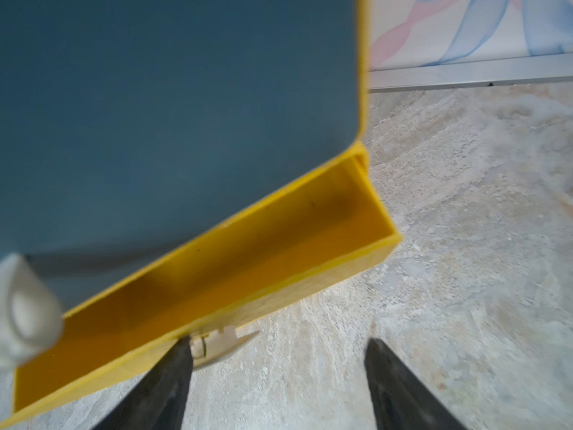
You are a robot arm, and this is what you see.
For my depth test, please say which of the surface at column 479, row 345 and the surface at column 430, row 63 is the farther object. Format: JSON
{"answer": "surface at column 430, row 63"}
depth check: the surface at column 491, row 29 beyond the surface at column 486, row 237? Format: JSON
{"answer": true}
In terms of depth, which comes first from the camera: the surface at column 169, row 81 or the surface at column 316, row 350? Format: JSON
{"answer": "surface at column 169, row 81"}
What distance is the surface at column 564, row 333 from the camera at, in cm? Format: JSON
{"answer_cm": 15.7}
